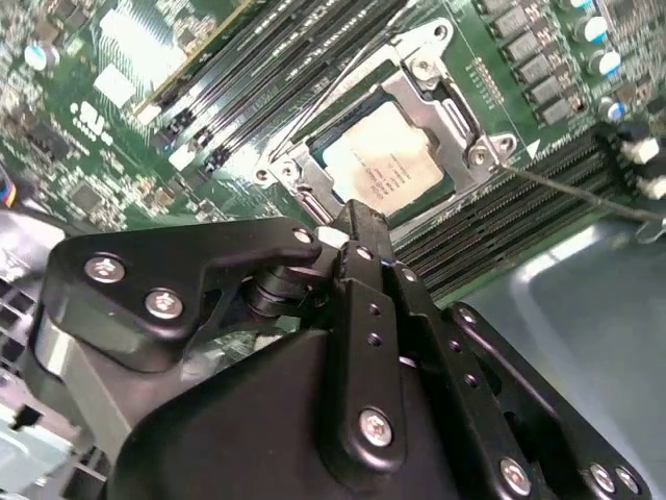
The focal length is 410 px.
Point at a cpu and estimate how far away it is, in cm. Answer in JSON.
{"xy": [387, 168], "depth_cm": 18.2}
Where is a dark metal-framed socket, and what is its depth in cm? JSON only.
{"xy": [432, 78], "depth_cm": 16.7}
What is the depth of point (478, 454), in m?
0.067
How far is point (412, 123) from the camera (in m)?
0.172
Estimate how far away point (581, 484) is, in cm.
7.7
